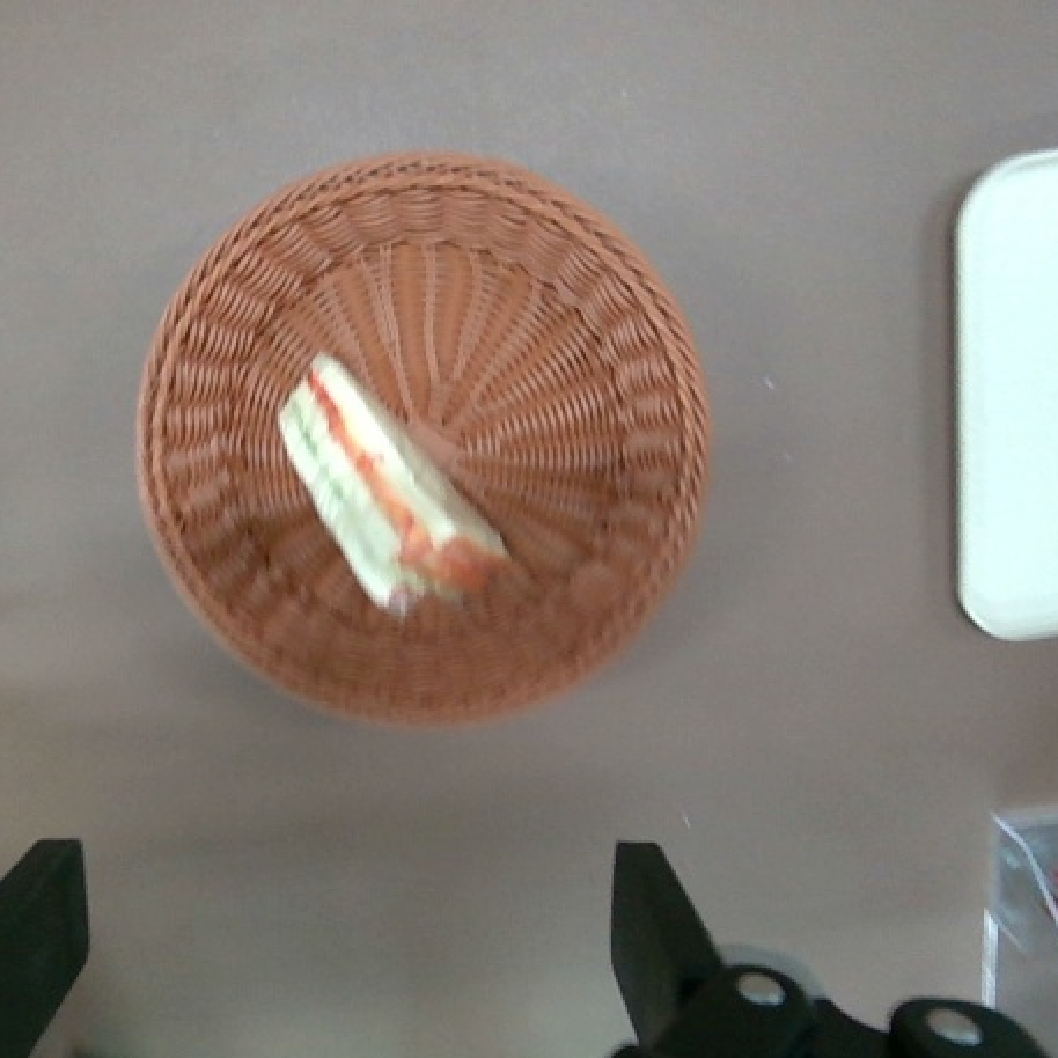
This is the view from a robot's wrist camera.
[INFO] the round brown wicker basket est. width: 28.7 centimetres
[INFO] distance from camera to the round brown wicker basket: 47.6 centimetres
